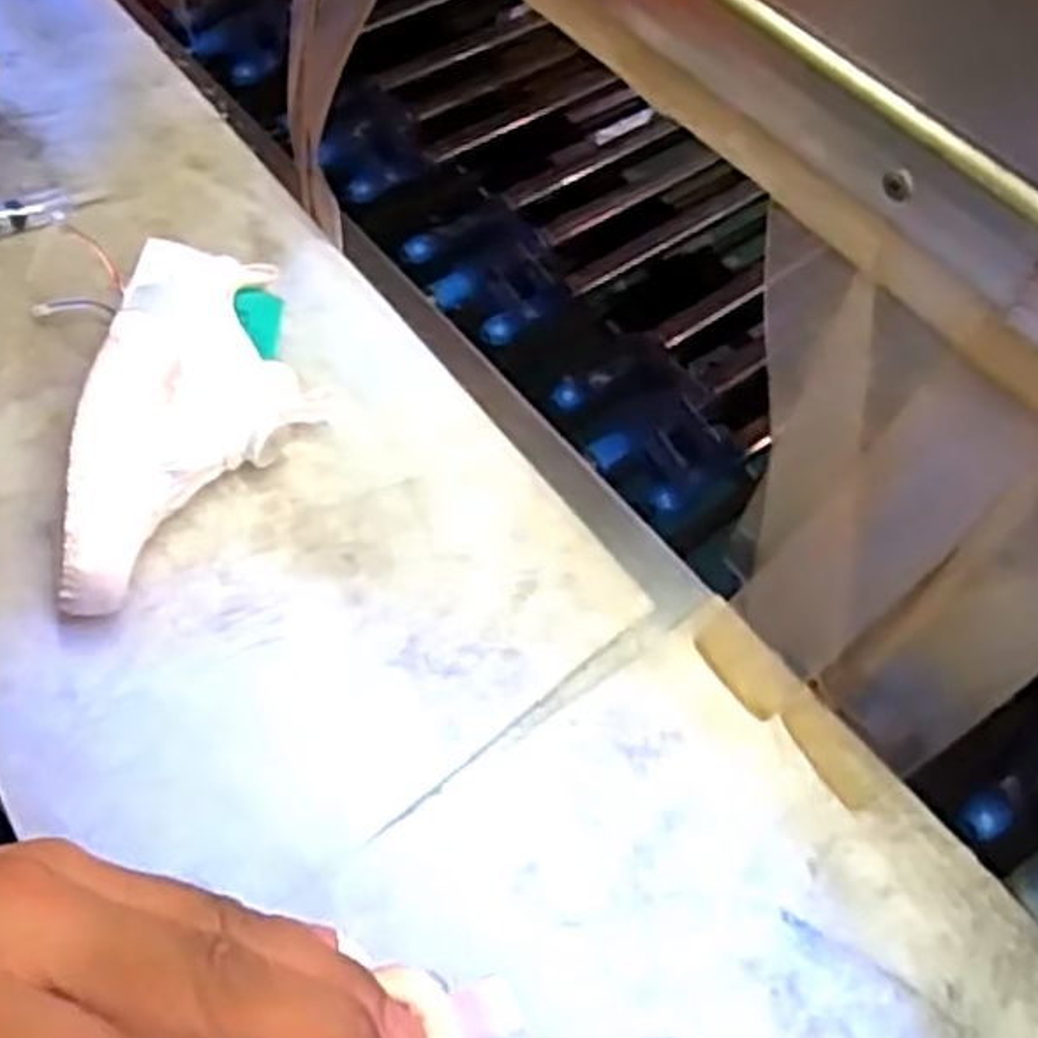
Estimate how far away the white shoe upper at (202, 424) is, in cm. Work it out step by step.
Edges: (228, 256), (81, 619)
Actual size ≈ 17.3 cm
Size in pixels = √((228 - 81)² + (619 - 256)²) = 392 px
Focal length ≈ 1160 px
Depth = focal length · actual size / size in pixels = 1160 · 17.3 / 392 = 51.2 cm
